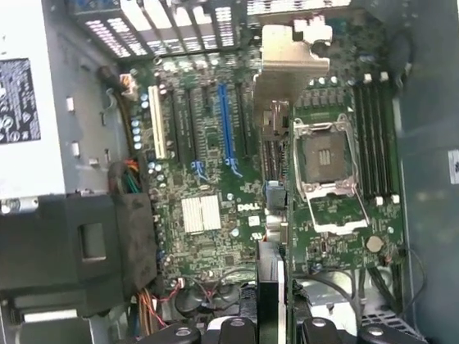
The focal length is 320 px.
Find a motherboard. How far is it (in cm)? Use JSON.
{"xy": [212, 165], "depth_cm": 39.6}
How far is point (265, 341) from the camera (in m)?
0.13
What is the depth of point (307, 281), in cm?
40.6
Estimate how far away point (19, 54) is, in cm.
24.6
